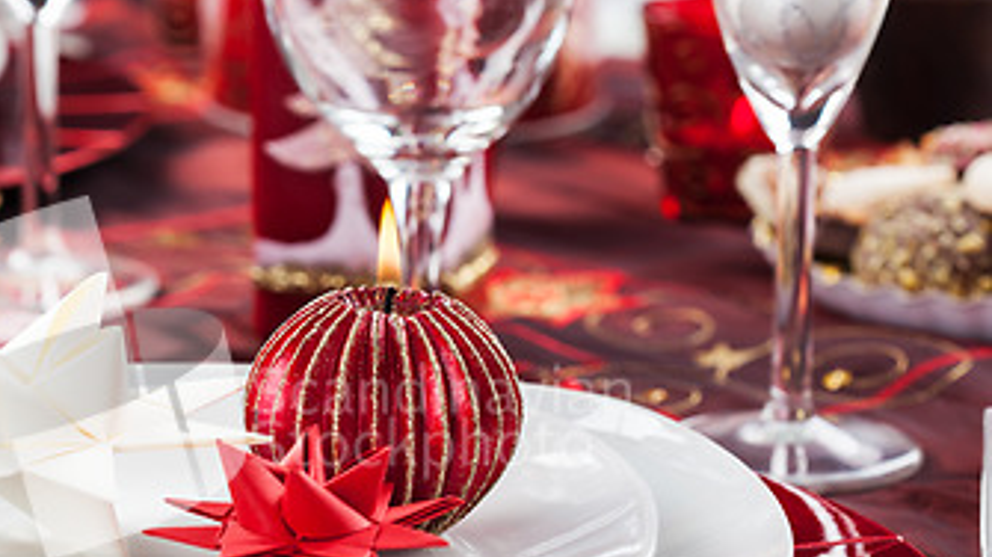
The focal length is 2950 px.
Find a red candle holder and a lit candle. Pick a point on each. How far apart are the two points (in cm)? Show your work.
Red candle holder: at (697, 111), depth ≈ 115.6 cm
Lit candle: at (392, 386), depth ≈ 70.4 cm
Offset in the image plane ≈ 17.7 cm
Depth offset = 115.6 - 70.4 = 45.2 cm
Distance = sqrt(offset in the image plane^2 + depth offset^2) = sqrt(17.7^2 + 45.2^2) = 48.5 cm
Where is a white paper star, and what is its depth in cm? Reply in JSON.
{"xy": [25, 431], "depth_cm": 69.2}
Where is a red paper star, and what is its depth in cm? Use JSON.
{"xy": [306, 525], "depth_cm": 66.6}
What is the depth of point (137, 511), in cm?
72.4
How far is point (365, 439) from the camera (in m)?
0.71
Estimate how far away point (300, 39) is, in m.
0.83
